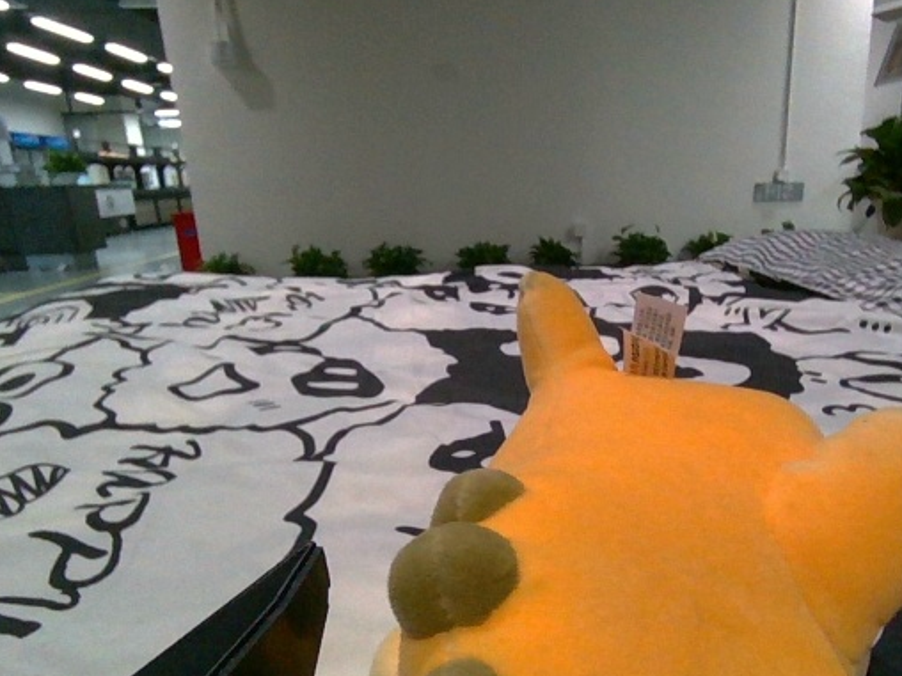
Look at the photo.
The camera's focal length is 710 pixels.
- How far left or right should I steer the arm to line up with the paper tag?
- 3.1cm to the right
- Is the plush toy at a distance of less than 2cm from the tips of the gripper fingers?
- No
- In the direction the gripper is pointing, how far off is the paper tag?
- 17.9cm
